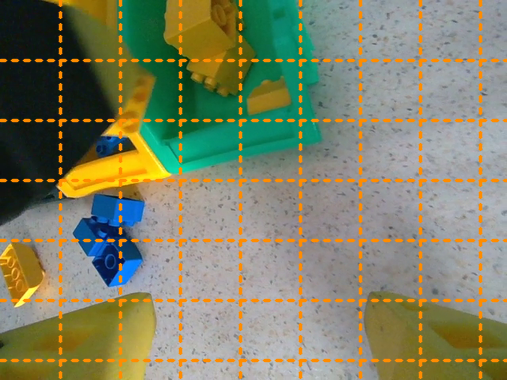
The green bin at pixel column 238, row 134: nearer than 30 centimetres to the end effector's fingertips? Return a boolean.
true

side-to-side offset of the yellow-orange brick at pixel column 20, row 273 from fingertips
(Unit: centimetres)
left: 25.4 centimetres

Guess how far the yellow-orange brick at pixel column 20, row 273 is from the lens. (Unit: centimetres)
33.0 centimetres

